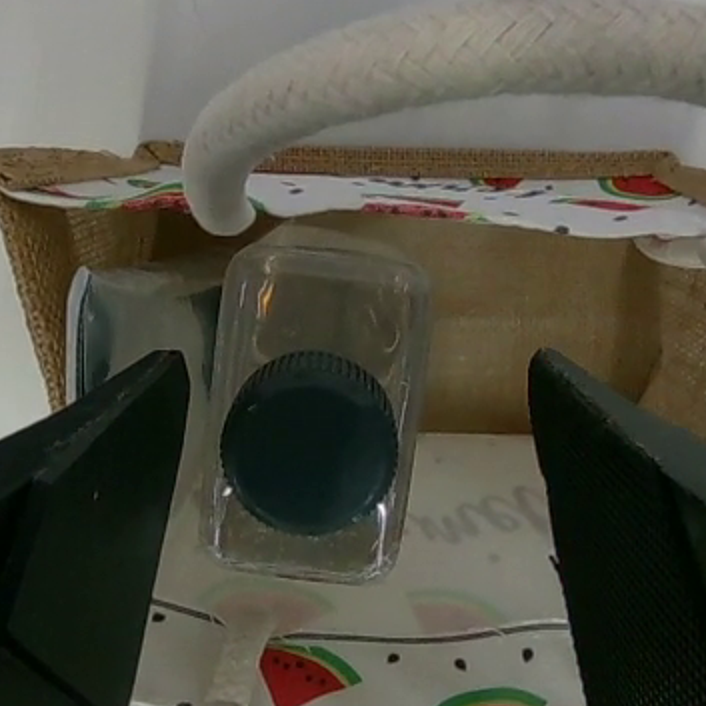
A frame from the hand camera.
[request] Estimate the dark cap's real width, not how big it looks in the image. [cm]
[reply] ~3.4 centimetres.
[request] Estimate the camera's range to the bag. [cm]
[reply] ~32.1 centimetres.
